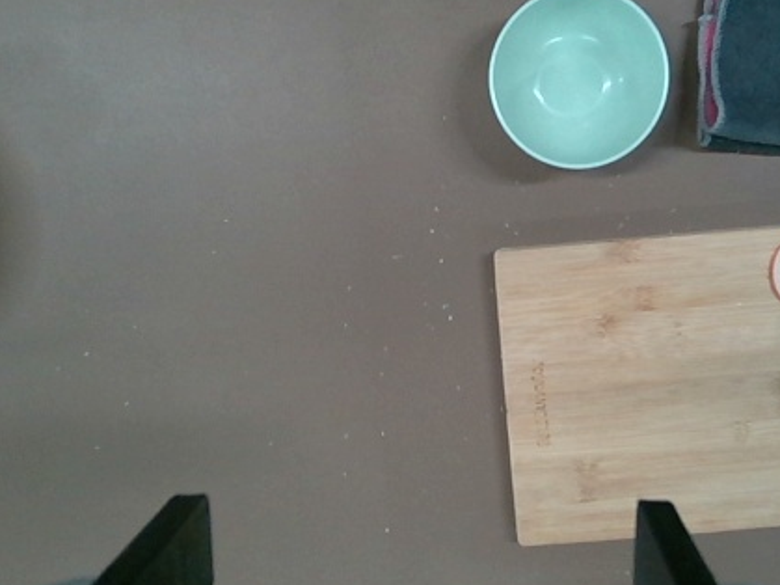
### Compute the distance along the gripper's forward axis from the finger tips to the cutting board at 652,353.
37.4 cm

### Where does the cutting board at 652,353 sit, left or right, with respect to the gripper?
Right

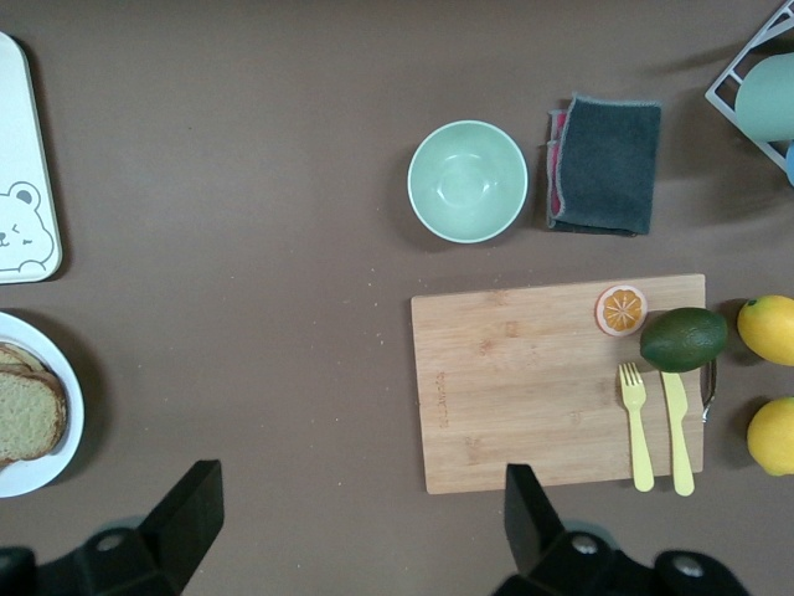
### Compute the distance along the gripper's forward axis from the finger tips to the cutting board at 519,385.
37.4 cm

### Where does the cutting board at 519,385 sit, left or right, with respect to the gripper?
Right

